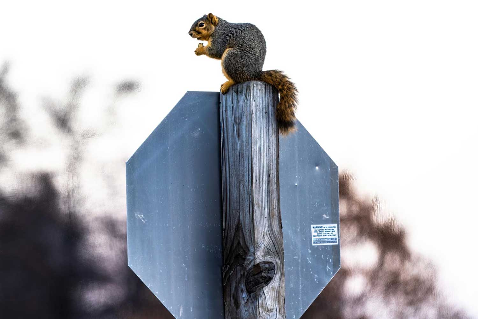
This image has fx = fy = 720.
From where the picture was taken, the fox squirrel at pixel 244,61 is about 185.9cm away.
